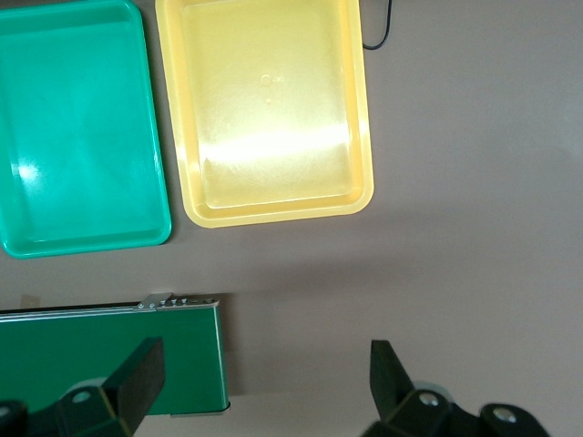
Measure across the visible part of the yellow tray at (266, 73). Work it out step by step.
Physical span ≈ 26.3 cm
Edges: (171, 115), (365, 97)
Span in the image = √((365 - 171)² + (115 - 97)²) = 195 px
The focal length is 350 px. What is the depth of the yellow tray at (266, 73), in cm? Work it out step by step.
Depth = focal length · physical span / span in the image = 350 · 26.3 / 195 = 47.2 cm
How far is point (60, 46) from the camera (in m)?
0.494
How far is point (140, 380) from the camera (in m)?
0.127
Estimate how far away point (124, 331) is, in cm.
47.1
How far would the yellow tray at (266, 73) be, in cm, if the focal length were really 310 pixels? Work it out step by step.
Depth = focal length · physical span / span in the image = 310 · 26.3 / 195 = 41.8 cm
